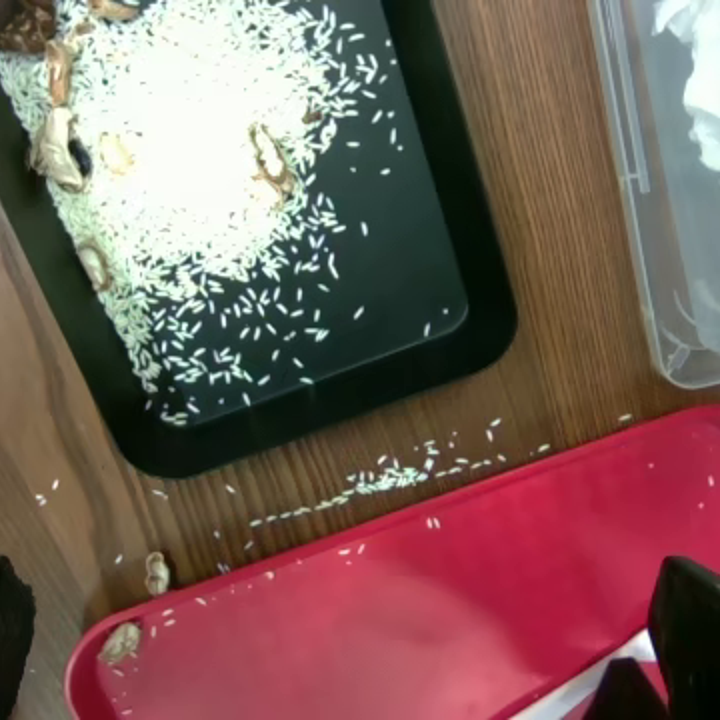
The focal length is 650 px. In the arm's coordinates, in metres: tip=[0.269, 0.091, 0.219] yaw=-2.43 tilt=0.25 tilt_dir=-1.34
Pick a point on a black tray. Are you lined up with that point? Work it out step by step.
Black tray: pixel (423, 271)
Going straight down, the gripper lands at: (284, 320)
Gap right in the image ≈ 0.068 m
Gap up in the image ≈ 0.023 m
Image right, in the arm's axes = (cos(yaw), sin(yaw)) = (cos(-2.43), sin(-2.43)) = (-0.757, -0.653)
Image up, in the arm's axes = (-sin(yaw), cos(yaw)) = (0.653, -0.757)
Move = gap right * image right + gap up * image up = 0.068 * (-0.757, -0.653) + 0.023 * (0.653, -0.757) = (-0.036, -0.062) m
Target = tip + move = (0.269, 0.091) + (-0.036, -0.062) = (0.233, 0.029) m
Length of the move = sqrt((-0.036)^2 + (-0.062)^2) = 0.072 m
Lined up (within 0.02 m)? 0.072 >= 0.02, so no
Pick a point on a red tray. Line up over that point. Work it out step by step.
Red tray: pixel (431, 617)
Going straight down, the gripper lands at: (284, 320)
Gap right in the image ≈ 0.082 m
Gap up in the image ≈ -0.175 m
Image right, in the arm's axes = (cos(yaw), sin(yaw)) = (cos(-2.43), sin(-2.43)) = (-0.757, -0.653)
Image up, in the arm's axes = (-sin(yaw), cos(yaw)) = (0.653, -0.757)
Move = gap right * image right + gap up * image up = 0.082 * (-0.757, -0.653) + (-0.175) * (0.653, -0.757) = (-0.176, 0.079) m
Target = tip + move = (0.269, 0.091) + (-0.176, 0.079) = (0.093, 0.170) m
Length of the move = sqrt((-0.176)^2 + 0.079^2) = 0.193 m
Lined up before moving (within 0.02 m)? 0.193 >= 0.02, so no
